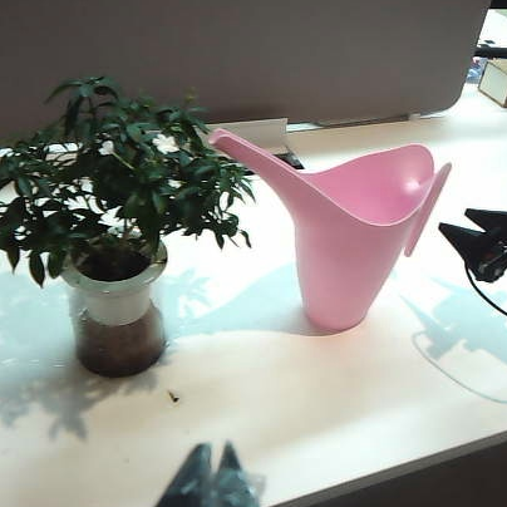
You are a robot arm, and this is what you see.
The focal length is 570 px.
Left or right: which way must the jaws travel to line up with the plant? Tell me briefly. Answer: Left, judging by the image.
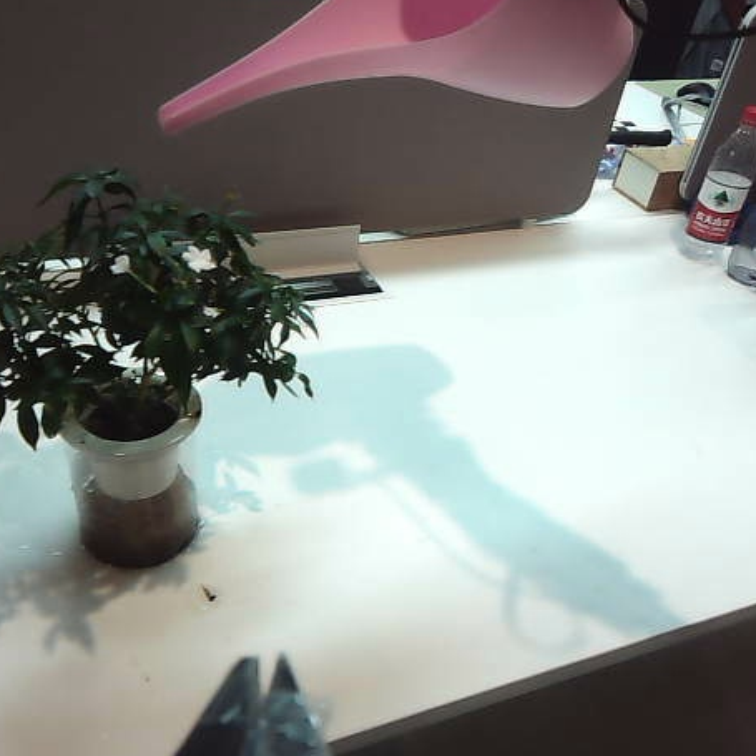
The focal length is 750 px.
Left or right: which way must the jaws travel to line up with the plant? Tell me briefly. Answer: Left, judging by the image.
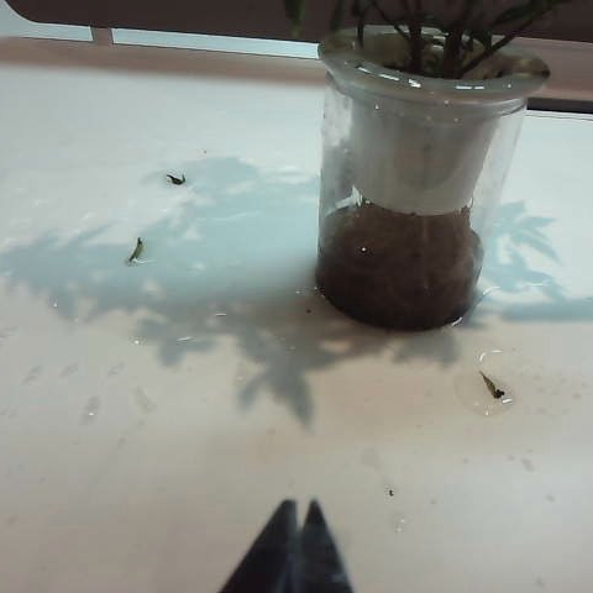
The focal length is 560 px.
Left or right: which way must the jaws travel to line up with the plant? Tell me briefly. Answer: Right, judging by the image.
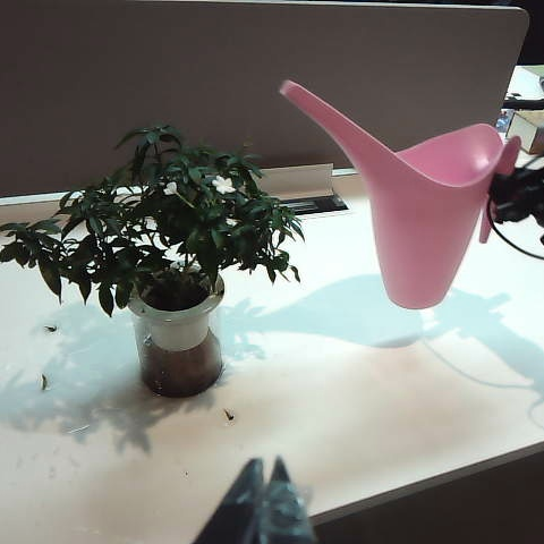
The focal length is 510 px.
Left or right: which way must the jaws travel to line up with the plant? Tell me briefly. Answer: Left, judging by the image.
